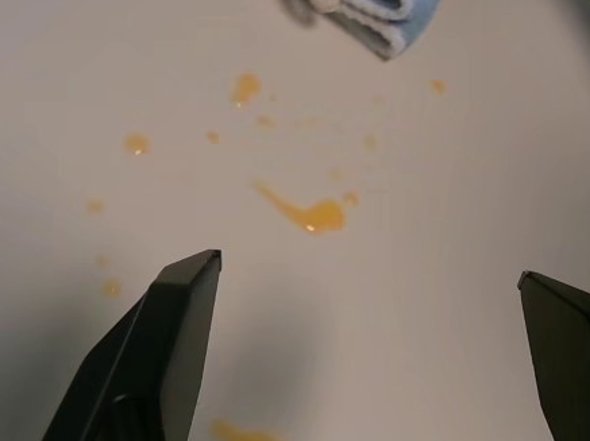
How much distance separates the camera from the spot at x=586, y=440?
That's 87 millimeters.
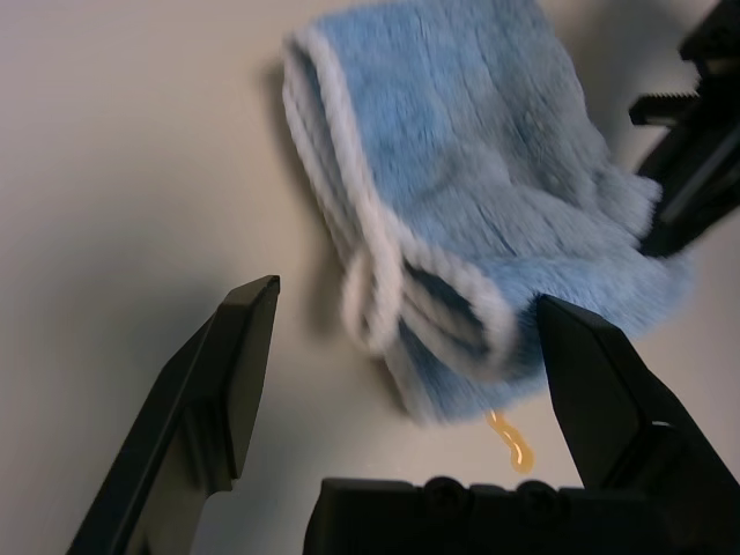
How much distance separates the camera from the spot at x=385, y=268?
That's 149 millimeters.
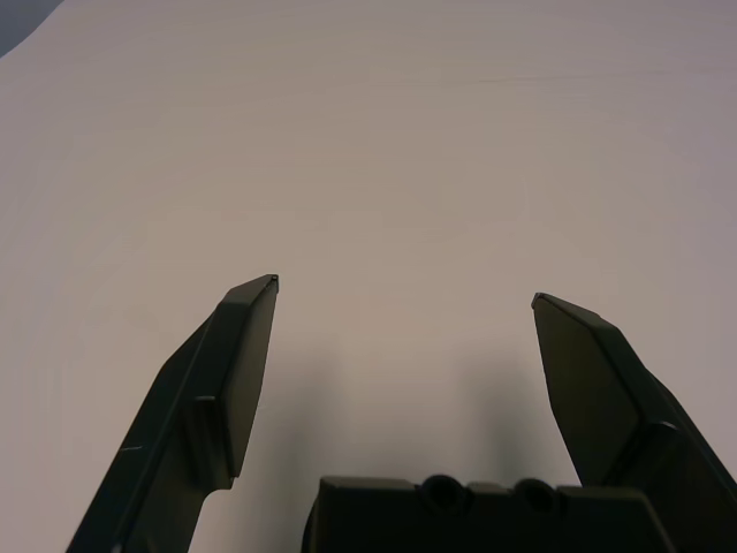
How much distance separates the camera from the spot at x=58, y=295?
That's 205 millimeters.
